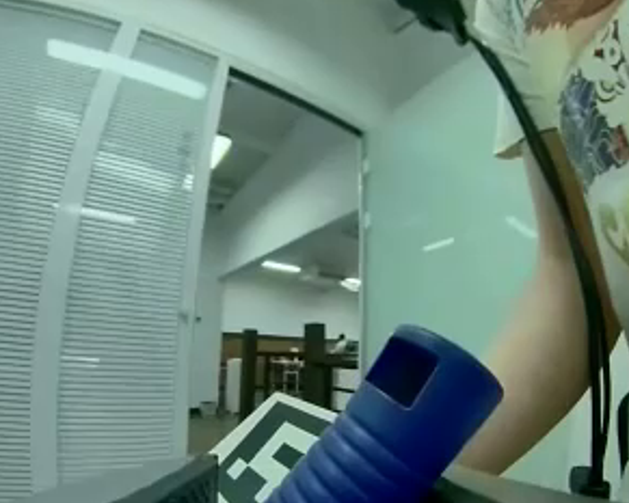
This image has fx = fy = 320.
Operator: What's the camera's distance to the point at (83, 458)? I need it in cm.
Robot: around 80.6 centimetres
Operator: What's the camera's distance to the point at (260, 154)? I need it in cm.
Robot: around 425.7 centimetres
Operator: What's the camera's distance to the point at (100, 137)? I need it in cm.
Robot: around 109.1 centimetres
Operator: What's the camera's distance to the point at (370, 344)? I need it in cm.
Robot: around 168.2 centimetres
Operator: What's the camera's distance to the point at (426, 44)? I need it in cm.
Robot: around 232.3 centimetres
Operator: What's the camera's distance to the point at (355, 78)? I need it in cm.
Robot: around 208.8 centimetres
